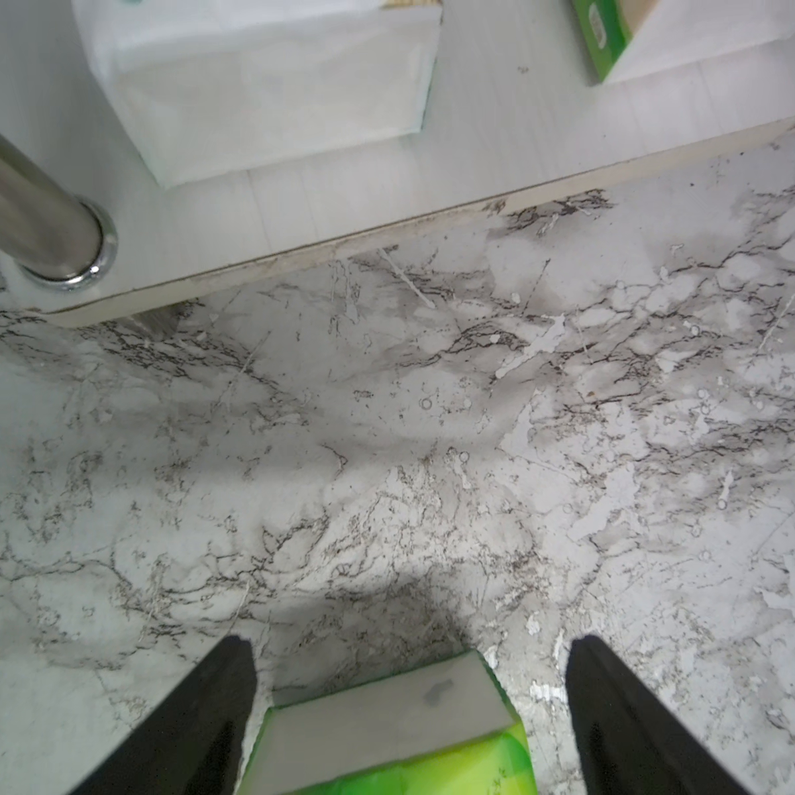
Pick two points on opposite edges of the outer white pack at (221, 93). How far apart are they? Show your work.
Physical span ~ 8.8 cm
Opposite edges: (105, 93), (426, 93)
Span in the image = 426 - 105 = 321 px
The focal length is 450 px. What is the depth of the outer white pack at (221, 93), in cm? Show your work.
Depth = focal length * physical span / span in the image = 450 * 8.8 / 321 = 12.3 cm
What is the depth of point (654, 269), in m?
0.237
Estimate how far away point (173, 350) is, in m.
0.204
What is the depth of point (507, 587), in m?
0.212
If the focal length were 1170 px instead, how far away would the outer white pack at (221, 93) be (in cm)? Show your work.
Depth = focal length * physical span / span in the image = 1170 * 8.8 / 321 = 32.1 cm
